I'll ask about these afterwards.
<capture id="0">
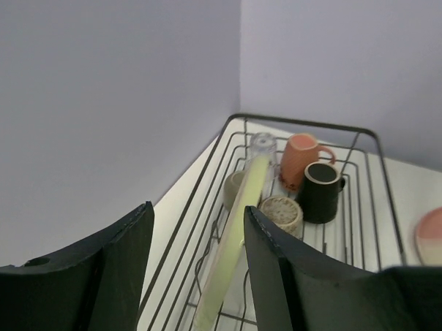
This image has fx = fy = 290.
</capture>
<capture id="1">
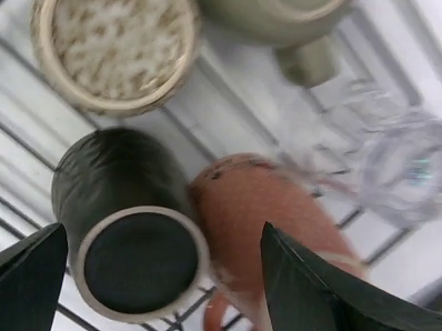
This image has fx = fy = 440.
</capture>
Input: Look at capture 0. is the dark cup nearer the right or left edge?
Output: Right.
